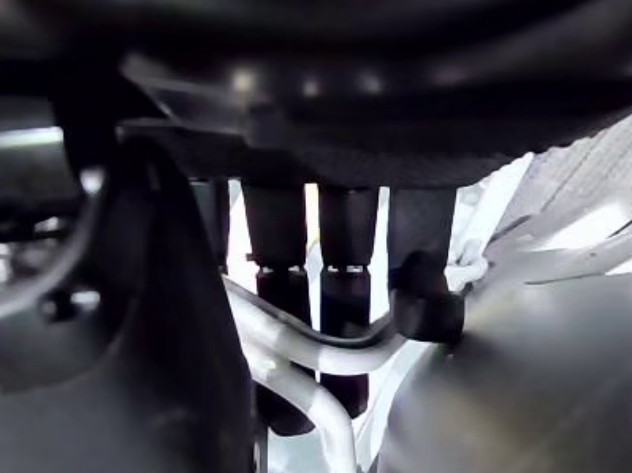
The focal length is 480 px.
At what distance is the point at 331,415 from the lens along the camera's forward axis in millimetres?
107

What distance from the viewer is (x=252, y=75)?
4.9 centimetres

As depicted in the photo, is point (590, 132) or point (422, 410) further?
point (422, 410)

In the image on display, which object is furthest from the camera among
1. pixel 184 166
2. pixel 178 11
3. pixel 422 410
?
pixel 422 410

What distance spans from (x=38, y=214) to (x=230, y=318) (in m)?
0.028

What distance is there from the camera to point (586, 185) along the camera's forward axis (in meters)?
0.591

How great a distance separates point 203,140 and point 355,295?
0.240 ft

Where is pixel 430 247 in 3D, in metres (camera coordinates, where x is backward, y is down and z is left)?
(-0.116, 0.003, -0.028)

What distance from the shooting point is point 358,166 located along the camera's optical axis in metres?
0.072

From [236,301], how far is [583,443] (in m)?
0.076

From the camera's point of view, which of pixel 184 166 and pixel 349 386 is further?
pixel 349 386

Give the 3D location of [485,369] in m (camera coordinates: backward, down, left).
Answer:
(-0.096, 0.028, -0.035)

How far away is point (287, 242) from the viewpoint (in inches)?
5.16

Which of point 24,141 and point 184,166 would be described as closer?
point 24,141

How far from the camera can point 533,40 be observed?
0.047 metres

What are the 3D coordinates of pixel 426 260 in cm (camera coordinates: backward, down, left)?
(-11.6, 0.6, -2.7)

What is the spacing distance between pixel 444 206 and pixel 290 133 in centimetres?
6.6

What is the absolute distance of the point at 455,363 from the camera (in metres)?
0.106

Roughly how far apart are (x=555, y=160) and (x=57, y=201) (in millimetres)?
653

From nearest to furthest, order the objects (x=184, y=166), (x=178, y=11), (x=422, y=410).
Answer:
1. (x=178, y=11)
2. (x=184, y=166)
3. (x=422, y=410)

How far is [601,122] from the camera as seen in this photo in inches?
2.31

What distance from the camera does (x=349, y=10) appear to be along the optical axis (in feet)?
0.145
